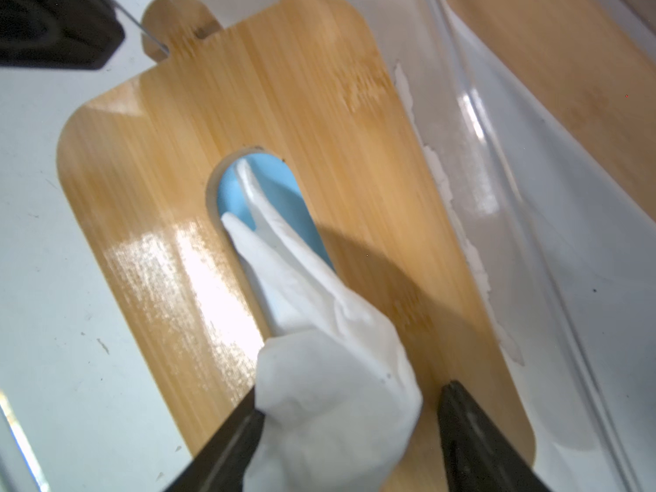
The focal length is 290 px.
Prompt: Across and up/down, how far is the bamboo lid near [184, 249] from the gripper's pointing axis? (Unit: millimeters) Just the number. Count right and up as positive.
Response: -55, 40

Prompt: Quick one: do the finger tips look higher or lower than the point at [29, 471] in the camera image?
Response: higher

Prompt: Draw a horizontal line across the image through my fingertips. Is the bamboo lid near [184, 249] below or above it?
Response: above

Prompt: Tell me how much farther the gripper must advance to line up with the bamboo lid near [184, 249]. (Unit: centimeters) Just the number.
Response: 2

